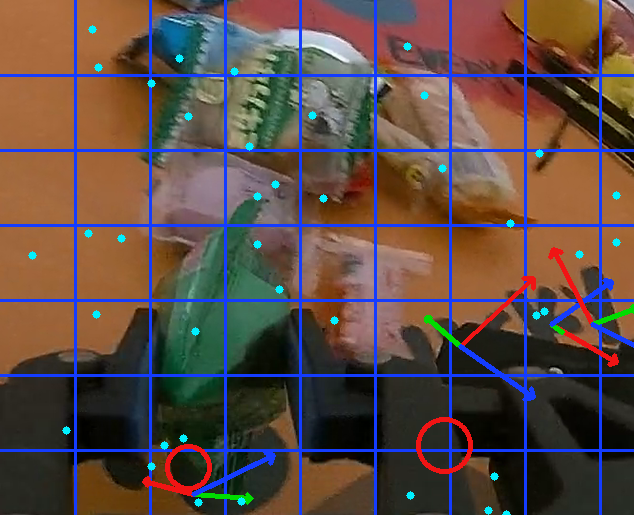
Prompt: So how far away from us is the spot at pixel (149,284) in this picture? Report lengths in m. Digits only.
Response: 0.229

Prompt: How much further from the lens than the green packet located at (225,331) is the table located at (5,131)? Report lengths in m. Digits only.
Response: 0.108

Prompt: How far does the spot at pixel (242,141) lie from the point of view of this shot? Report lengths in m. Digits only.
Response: 0.258

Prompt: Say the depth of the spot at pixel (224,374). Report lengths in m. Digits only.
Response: 0.131

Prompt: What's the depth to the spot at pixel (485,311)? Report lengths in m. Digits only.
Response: 0.291

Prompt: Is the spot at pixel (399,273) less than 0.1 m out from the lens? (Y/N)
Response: N.

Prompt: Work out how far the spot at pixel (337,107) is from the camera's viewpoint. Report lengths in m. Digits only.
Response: 0.264

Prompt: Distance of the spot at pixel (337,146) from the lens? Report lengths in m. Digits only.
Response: 0.261

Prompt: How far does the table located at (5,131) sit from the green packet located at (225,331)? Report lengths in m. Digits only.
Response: 0.157

